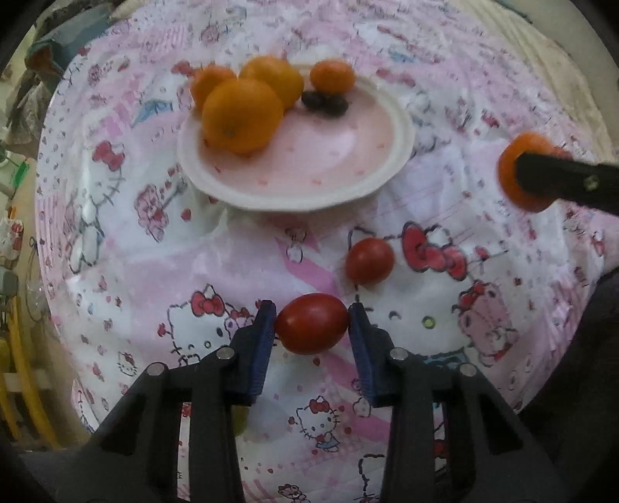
Need depth of the spot at (205, 86) from the camera. Report lengths in cm. Leave out the unit. -> 15.4
Which is the more distant of the spot at (411, 332) and the spot at (446, 91)? -> spot at (446, 91)
what depth is the spot at (431, 348) at
Report lengths in cm. Leave out the unit. -> 13.1
Estimate the camera's range to the spot at (277, 213). Report lengths in cm. Leave out the unit. -> 16.6
Tell me how far into the scene the spot at (229, 151) sits, measured from the camera. Report lengths in cm. Leave out the unit. -> 16.7
What's the camera's distance to the spot at (322, 400)? Report lengths in cm. Leave out the unit. -> 12.3
